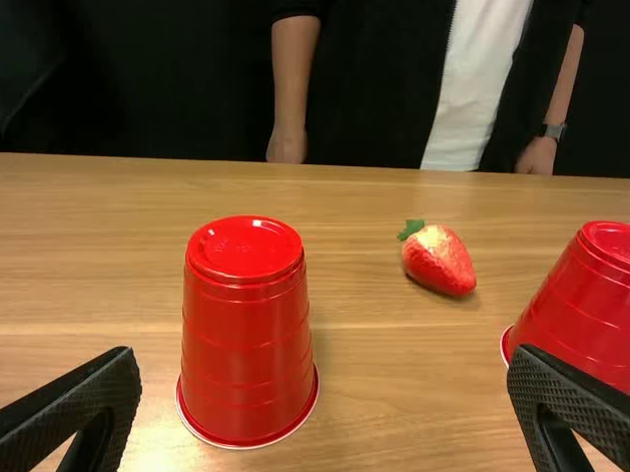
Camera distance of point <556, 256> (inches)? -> about 17.5 in
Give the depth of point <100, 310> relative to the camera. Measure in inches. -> about 12.4 in
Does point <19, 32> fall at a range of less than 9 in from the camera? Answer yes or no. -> no
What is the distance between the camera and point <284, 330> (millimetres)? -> about 216 mm
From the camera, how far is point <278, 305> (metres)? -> about 0.207 m
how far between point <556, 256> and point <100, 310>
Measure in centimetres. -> about 47.0 cm
